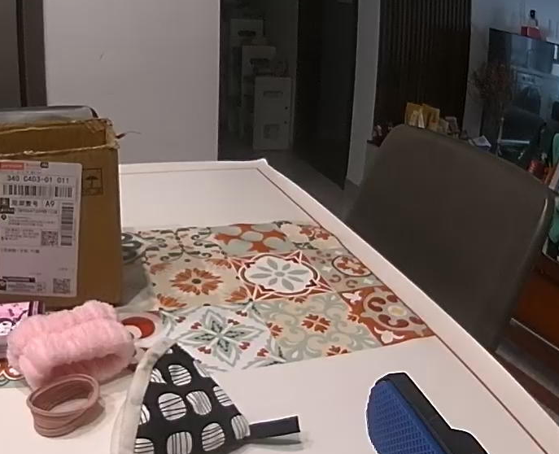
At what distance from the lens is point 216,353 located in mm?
398

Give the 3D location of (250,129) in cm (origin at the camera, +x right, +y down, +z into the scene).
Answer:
(-21.2, -74.4, 381.8)

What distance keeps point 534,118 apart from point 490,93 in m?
0.553

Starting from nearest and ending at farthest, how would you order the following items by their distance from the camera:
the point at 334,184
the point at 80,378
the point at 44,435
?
the point at 44,435 < the point at 80,378 < the point at 334,184

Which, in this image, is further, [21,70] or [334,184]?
[334,184]

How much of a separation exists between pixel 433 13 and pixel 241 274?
8.688ft

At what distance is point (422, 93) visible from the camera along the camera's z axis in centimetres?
281.0

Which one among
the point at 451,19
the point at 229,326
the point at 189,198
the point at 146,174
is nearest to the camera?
the point at 229,326

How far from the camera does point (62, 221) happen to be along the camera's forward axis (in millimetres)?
390

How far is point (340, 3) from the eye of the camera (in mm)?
3030

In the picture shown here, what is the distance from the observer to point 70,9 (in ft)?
4.596

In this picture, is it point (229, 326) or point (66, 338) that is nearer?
point (66, 338)

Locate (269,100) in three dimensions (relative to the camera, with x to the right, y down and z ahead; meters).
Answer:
(-0.053, -0.963, 3.774)

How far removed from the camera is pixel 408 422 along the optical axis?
95mm

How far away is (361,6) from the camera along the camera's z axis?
109.16 inches

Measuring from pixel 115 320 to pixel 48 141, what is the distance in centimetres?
24.4

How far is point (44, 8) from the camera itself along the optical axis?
1.367 m

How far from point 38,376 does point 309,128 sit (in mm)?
3536

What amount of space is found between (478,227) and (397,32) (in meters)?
2.370

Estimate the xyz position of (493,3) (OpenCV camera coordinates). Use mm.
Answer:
(1426, -1366, 2757)

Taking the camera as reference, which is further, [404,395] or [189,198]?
[189,198]

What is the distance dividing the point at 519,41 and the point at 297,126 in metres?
1.822

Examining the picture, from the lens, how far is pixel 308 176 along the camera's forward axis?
344.4cm
